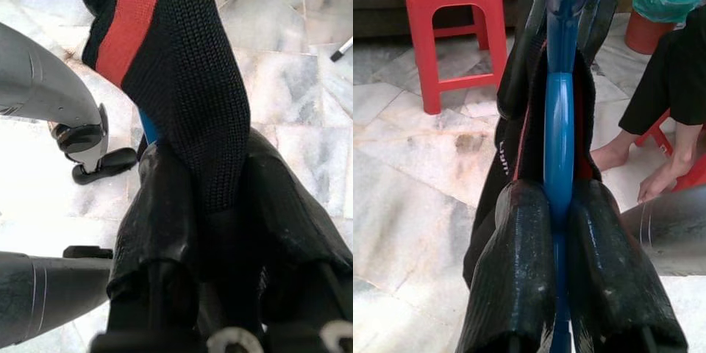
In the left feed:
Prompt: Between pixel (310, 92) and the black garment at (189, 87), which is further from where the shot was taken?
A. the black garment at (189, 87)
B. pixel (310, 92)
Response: B.

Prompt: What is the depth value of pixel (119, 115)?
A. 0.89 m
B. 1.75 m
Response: A.

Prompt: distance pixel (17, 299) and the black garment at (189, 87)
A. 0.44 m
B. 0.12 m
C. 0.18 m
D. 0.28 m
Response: D.

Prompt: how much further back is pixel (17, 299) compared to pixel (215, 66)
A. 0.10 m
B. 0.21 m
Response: B.

